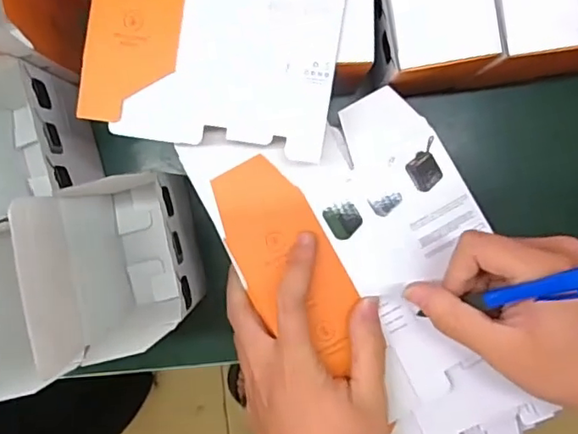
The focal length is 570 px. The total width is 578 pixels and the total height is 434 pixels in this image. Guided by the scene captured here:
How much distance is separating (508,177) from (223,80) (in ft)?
1.149

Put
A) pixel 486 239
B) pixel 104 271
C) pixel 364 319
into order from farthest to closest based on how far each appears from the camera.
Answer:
pixel 104 271 → pixel 364 319 → pixel 486 239

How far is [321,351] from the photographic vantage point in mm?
362

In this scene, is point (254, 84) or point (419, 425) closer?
point (254, 84)

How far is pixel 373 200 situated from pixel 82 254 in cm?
19.8

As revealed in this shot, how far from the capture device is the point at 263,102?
34.1 centimetres

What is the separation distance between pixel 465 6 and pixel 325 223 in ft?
0.521

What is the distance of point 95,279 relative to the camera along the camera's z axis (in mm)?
396

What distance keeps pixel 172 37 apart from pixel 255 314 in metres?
0.184

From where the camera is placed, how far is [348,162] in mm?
377

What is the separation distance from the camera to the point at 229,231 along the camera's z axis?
0.369 metres

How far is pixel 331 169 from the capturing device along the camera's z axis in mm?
376

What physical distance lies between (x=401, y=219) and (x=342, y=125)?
0.072 m

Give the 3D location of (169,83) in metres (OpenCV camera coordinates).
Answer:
(-0.074, -0.083, 0.343)

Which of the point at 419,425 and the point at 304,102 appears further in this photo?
the point at 419,425

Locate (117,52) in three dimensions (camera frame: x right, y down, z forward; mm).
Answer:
(-106, -101, 338)

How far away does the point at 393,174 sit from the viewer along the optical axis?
0.377m

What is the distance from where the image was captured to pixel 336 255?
37.3cm

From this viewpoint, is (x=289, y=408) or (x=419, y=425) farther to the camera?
(x=419, y=425)

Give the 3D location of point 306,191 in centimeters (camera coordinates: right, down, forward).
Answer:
(1.1, -1.7, 37.2)

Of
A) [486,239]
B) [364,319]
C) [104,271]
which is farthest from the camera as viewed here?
[104,271]

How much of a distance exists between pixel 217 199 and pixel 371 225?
10.2cm

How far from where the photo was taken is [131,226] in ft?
1.525
